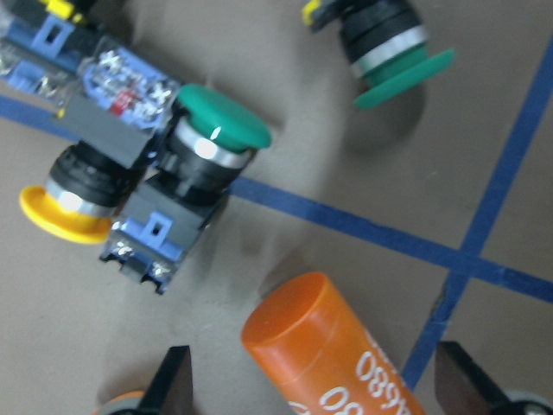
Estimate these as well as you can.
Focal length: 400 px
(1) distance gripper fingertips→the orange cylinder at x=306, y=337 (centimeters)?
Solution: 0.8 cm.
